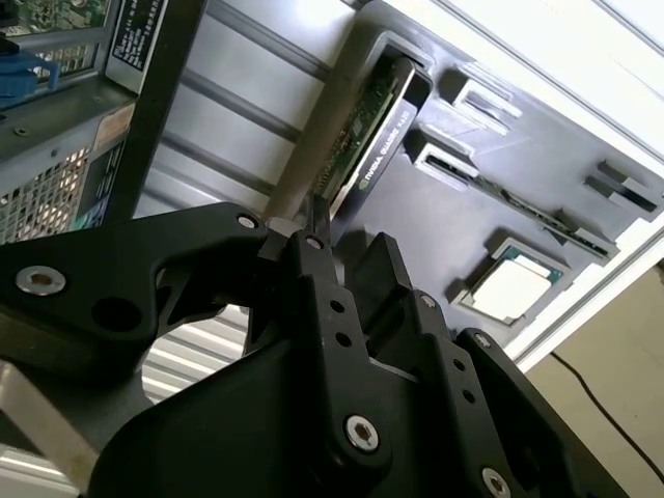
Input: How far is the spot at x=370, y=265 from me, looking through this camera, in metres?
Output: In this image, the depth of the spot at x=370, y=265 is roughly 0.149 metres.
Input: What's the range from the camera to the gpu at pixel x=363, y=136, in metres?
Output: Along the camera's viewing axis, the gpu at pixel x=363, y=136 is 0.167 metres out.
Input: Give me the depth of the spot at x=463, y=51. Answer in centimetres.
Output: From where the picture was taken, the spot at x=463, y=51 is about 21.6 centimetres away.
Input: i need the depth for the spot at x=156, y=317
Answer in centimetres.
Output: Looking through the camera, the spot at x=156, y=317 is about 6.8 centimetres away.
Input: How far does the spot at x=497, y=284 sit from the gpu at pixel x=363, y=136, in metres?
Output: From the gpu at pixel x=363, y=136 to the spot at x=497, y=284 it is 0.162 metres.
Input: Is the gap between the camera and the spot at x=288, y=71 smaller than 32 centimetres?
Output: yep
